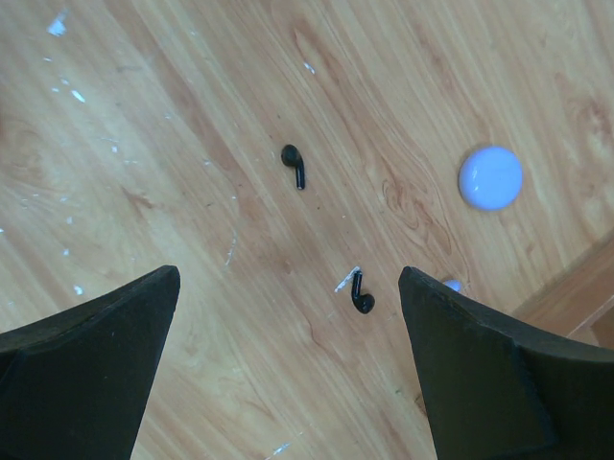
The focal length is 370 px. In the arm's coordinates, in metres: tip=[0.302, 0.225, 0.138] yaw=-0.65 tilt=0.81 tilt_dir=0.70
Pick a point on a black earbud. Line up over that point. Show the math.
Black earbud: at (291, 155)
Where the gripper would land: (256, 241)
Error right in the picture ≈ 0.023 m
Error up in the picture ≈ 0.060 m
Picture right, in the arm's axes = (cos(yaw), sin(yaw)) = (cos(-0.65), sin(-0.65)) = (0.796, -0.605)
Picture up, in the arm's axes = (-sin(yaw), cos(yaw)) = (0.605, 0.796)
Move = error right × picture right + error up × picture up = 0.023 × (0.796, -0.605) + 0.060 × (0.605, 0.796) = (0.055, 0.034) m
New position = tip + move = (0.302, 0.225) + (0.055, 0.034) = (0.357, 0.259) m
Distance to move = √(0.055² + 0.034²) = 0.065 m
Lined up before the move (within 0.02 m)? 0.065 ≥ 0.02, so no
